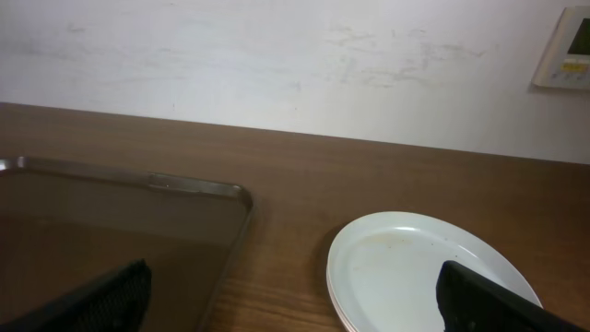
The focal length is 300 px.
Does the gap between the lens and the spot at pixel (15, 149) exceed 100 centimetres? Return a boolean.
false
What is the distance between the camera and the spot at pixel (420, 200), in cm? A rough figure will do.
Maybe 43 centimetres.
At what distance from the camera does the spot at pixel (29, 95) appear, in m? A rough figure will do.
0.69 metres.
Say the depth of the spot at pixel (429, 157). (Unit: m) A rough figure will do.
I'd estimate 0.56 metres.
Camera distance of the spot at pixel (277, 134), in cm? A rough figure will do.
Roughly 62 centimetres from the viewpoint.
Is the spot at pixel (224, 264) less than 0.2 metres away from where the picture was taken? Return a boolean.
false
